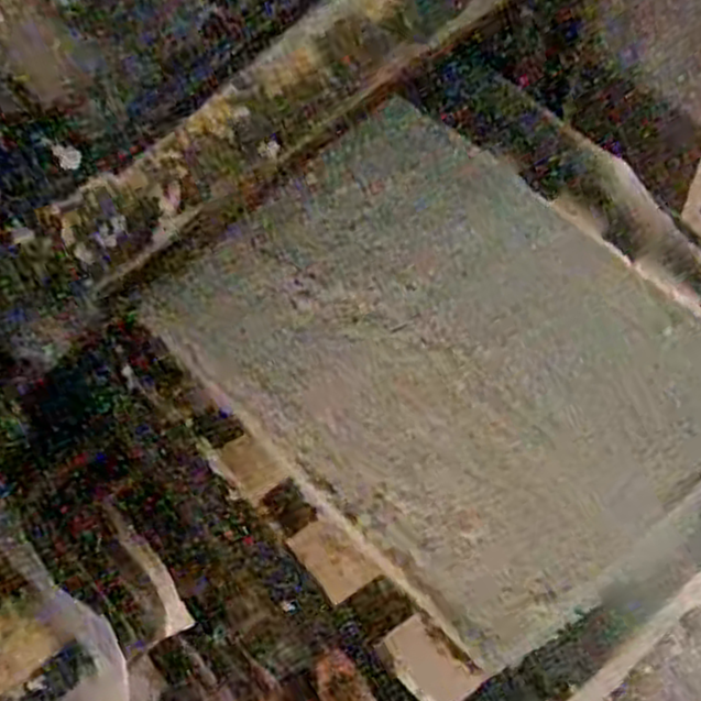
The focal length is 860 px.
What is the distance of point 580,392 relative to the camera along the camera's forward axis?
1.434ft

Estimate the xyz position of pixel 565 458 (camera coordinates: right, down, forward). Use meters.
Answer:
(0.108, 0.054, 0.418)

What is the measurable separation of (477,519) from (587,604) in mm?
68

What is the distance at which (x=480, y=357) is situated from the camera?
0.46 meters

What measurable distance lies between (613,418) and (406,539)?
0.401ft

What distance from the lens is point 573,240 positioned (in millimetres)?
501

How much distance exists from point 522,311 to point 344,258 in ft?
0.36

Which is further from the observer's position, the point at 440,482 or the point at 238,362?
the point at 238,362

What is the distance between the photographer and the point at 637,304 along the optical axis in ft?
1.52

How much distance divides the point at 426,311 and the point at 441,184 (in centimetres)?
9.4

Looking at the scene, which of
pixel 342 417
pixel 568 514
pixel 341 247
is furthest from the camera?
pixel 341 247

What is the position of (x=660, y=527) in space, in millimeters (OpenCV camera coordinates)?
(155, 88, 408)

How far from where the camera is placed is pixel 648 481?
16.28 inches

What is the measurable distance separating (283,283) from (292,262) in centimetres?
1.5

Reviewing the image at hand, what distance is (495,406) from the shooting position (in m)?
0.44

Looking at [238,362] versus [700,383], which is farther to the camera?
[238,362]

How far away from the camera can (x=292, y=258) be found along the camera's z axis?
0.52m

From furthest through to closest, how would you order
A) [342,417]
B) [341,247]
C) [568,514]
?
[341,247], [342,417], [568,514]

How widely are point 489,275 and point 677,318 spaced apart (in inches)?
4.29

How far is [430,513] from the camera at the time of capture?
1.388ft

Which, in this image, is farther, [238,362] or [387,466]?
[238,362]

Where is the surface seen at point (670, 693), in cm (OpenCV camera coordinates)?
(54.0, 58.1, 135.2)

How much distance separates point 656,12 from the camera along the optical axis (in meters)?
0.55
